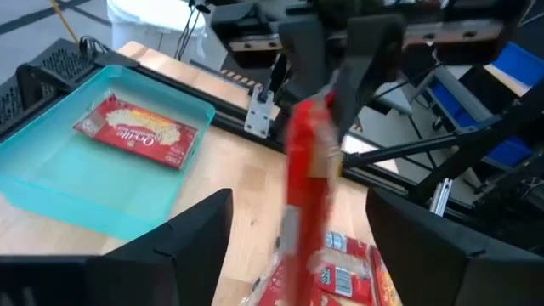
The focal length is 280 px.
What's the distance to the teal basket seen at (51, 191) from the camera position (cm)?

~33.6cm

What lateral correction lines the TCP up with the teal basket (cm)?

28.6cm to the left

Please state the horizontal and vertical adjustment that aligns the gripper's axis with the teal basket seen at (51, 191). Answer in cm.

28.6cm to the left, then 10.1cm down

